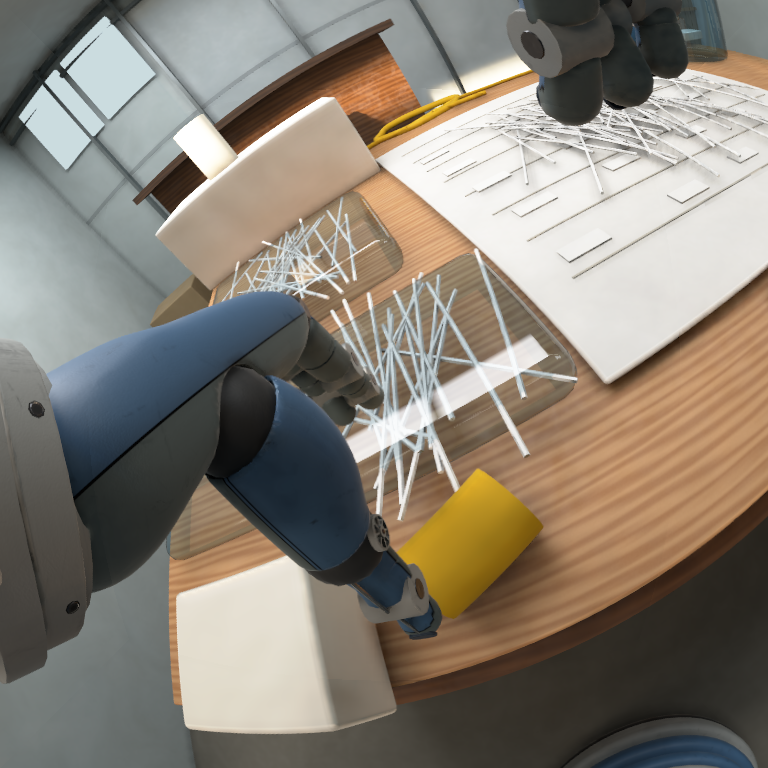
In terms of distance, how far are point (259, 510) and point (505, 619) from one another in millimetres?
317

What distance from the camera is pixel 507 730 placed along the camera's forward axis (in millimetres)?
683

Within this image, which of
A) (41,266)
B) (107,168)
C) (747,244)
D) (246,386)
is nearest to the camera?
(246,386)

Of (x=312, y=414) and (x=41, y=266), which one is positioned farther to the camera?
(x=41, y=266)

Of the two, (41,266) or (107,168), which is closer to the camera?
(41,266)

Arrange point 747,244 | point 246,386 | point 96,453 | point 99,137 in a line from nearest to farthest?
point 96,453, point 246,386, point 747,244, point 99,137

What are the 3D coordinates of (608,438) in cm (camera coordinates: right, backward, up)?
(24.7, -36.2, -6.0)

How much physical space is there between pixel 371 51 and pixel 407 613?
207.7cm

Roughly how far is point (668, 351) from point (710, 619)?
0.860 m

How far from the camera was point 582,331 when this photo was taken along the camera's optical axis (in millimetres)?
430

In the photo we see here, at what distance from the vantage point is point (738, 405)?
0.288 metres

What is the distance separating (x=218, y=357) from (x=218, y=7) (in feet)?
9.361

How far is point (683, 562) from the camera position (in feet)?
0.942

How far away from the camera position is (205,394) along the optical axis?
0.317ft

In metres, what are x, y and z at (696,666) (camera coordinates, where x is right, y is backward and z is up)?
(0.806, -0.532, -0.729)

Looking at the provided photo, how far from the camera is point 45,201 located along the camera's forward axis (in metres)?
1.674

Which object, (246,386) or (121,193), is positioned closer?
(246,386)

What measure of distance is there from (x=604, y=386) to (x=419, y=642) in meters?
0.357

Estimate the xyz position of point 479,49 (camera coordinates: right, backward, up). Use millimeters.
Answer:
(687, -1901, 2407)

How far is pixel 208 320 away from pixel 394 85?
2003 mm

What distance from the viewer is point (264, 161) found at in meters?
1.048

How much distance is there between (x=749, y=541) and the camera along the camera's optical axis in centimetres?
62.5

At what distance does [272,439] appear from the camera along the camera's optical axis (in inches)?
4.39
